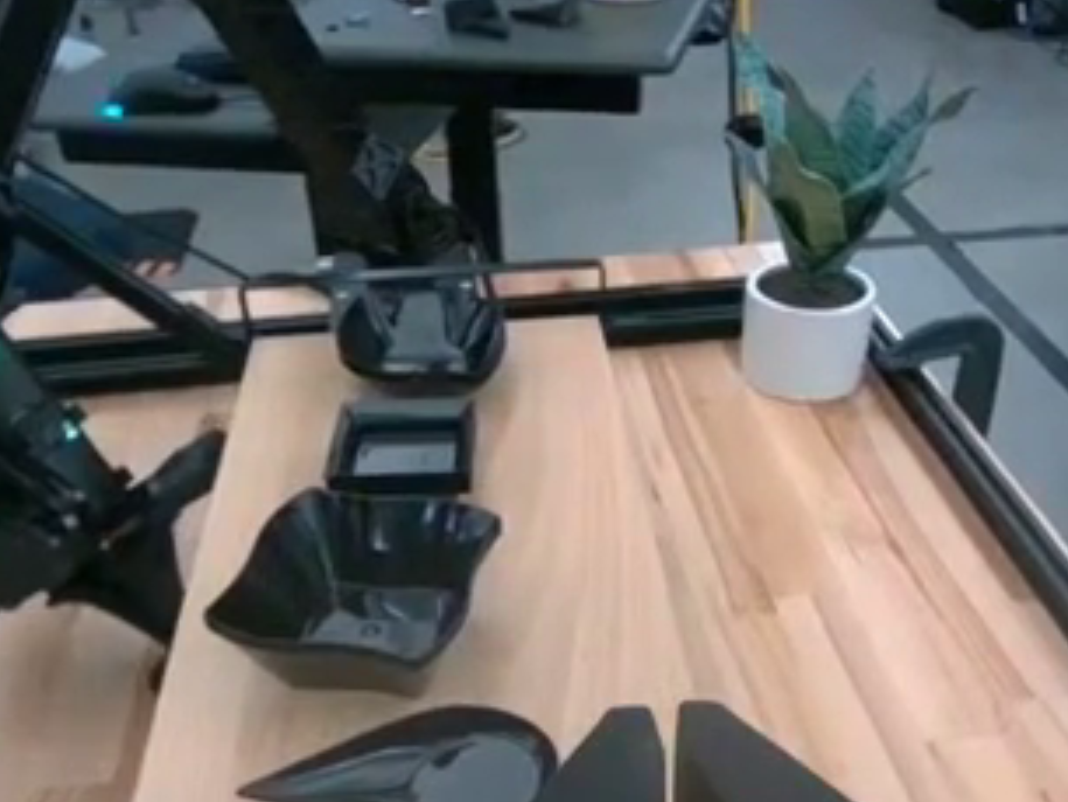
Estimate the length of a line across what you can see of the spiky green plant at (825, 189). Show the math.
Physical size ≈ 14.5 cm
Endpoints: (800, 304), (846, 99)
Size in pixels = √((846 − 800)² + (304 − 99)²) = 210 px
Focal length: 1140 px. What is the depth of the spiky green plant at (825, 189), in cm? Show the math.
Depth = focal length × physical size ÷ size in pixels = 1140 × 14.5 ÷ 210 = 78.7 cm
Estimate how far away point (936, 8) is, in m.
5.062
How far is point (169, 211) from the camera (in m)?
3.086
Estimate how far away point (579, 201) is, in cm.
314.7
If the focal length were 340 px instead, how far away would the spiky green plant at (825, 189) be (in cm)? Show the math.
Depth = focal length × physical size ÷ size in pixels = 340 × 14.5 ÷ 210 = 23.5 cm
